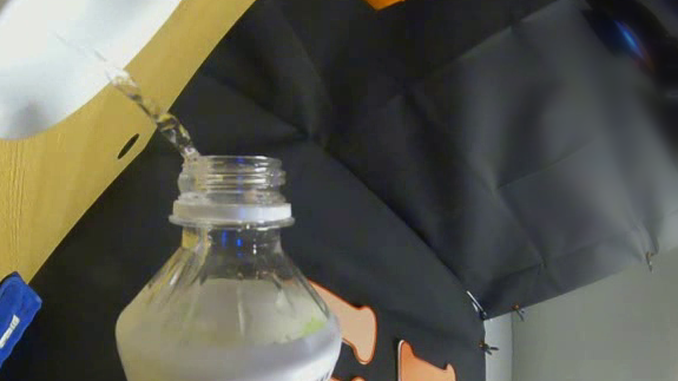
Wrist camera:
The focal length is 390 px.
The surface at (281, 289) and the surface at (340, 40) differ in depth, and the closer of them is the surface at (281, 289).
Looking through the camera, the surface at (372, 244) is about ninety-nine centimetres away.
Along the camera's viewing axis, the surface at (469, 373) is one hundred fourteen centimetres out.
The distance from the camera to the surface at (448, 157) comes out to one hundred one centimetres.
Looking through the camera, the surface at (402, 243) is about one hundred eleven centimetres away.
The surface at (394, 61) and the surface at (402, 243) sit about fifty-eight centimetres from each other.
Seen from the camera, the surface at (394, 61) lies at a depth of eighty-eight centimetres.
